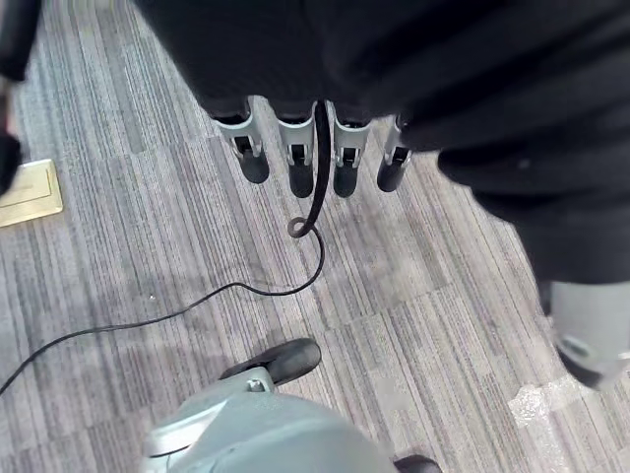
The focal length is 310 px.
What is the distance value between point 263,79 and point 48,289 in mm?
681

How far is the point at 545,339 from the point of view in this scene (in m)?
0.632

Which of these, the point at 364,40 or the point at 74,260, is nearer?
the point at 364,40

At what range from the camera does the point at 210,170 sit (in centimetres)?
62.9

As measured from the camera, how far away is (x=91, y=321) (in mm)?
548

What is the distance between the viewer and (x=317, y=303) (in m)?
0.603

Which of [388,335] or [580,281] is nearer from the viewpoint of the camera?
[580,281]

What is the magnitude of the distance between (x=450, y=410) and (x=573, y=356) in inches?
22.42

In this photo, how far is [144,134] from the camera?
62.7cm

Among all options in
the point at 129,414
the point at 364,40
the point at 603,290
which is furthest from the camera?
the point at 129,414

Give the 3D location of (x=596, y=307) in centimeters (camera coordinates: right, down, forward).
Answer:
(7.6, 1.5, 8.5)

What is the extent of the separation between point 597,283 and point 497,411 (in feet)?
2.111

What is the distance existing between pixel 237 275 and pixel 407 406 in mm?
406

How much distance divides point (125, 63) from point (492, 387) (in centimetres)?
100.2

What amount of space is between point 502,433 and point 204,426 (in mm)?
579

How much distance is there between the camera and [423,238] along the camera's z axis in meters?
0.654

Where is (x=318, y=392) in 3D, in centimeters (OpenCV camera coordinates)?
(-0.7, 25.7, 57.1)

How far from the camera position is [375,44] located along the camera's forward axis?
5.3 centimetres

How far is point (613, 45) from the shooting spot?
1.92 inches

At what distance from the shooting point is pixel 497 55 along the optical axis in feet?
0.184

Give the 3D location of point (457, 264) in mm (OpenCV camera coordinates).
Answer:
(286, 21, 650)

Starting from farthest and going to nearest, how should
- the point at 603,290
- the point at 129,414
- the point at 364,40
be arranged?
the point at 129,414, the point at 603,290, the point at 364,40
